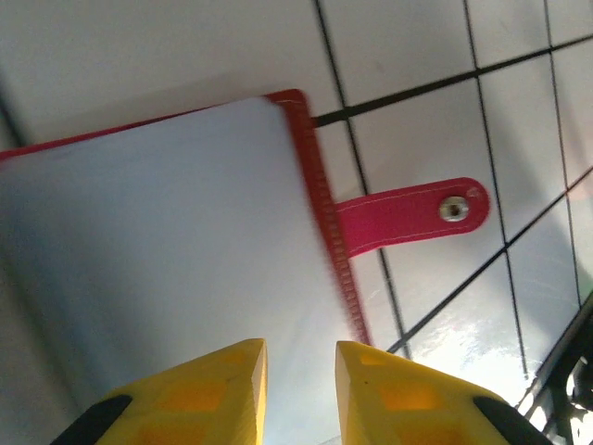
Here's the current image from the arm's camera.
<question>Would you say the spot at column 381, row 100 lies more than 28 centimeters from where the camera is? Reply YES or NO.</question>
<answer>NO</answer>
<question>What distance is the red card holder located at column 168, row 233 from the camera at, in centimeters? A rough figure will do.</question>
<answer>9 centimeters</answer>
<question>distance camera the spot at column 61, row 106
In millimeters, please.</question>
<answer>85 millimeters</answer>
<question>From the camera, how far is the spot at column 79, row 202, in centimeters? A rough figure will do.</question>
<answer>8 centimeters</answer>
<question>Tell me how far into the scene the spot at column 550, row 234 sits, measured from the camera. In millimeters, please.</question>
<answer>251 millimeters</answer>
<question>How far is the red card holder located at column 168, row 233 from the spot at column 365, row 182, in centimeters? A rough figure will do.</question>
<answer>8 centimeters</answer>
